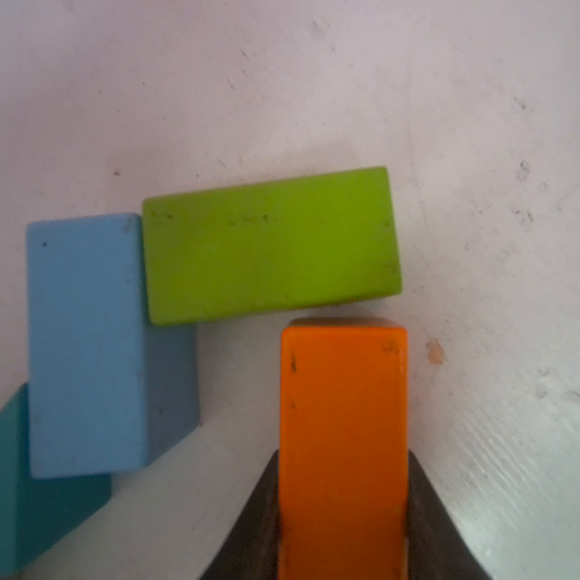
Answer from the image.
Query: How far across, left or right, is the light blue brick at <112, 397> from the jaws? Roughly is fine. Tell me briefly.
Result: 5 centimetres to the left, more or less.
Query: From fingertips to the green brick at <286, 244>, what's the distance? Roughly is fine. Tell me briefly.
Result: Around 6 centimetres, I'd say.
Query: How far away is the orange brick at <344, 359> from the hand's fingertips? Roughly is fine. Tell me briefly.
Result: Around 4 centimetres, I'd say.
Query: In the wrist image, what vertical offset does the light blue brick at <112, 397> have from the end effector's pointing axis? Roughly is fine. Tell me briefly.
Result: 3 centimetres up relative to the gripper axis.
